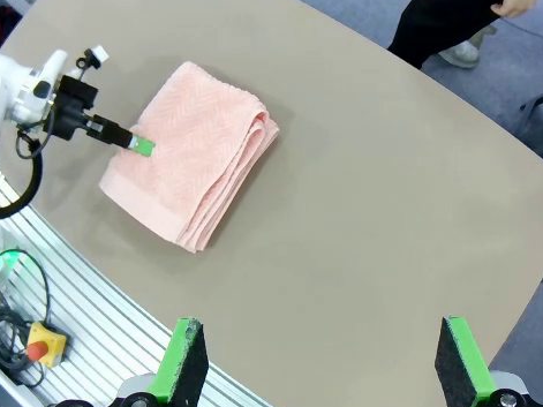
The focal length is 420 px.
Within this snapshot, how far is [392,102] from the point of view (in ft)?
2.189

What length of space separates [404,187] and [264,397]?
40.8cm

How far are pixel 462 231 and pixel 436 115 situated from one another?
0.199 metres

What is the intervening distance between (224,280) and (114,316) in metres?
0.326

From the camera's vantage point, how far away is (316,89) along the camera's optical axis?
68.5 cm

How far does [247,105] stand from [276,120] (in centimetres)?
8.3

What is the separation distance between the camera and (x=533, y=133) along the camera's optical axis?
1273mm

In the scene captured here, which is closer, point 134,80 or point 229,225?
point 229,225

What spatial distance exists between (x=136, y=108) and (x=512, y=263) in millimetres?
707

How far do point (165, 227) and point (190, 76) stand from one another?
24.4 cm

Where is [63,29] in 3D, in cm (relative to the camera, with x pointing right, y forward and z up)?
(-45.6, 77.8, 37.8)

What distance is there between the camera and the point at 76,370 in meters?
0.819

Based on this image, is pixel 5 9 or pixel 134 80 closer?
pixel 134 80

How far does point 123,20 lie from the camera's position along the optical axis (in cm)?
75.7

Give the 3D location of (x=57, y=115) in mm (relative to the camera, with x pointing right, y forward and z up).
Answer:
(-298, 519, 122)

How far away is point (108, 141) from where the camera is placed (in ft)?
1.877

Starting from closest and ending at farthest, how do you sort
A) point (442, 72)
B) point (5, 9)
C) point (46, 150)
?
point (46, 150) < point (442, 72) < point (5, 9)

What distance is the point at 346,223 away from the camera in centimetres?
64.9

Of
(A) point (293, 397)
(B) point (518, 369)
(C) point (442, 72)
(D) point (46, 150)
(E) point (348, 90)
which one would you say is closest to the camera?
(A) point (293, 397)

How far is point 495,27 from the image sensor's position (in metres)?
1.591

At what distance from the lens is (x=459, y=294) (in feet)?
2.004

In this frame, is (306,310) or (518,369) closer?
(306,310)

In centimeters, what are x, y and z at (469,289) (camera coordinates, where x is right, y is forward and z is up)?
(31.8, 60.9, -13.9)
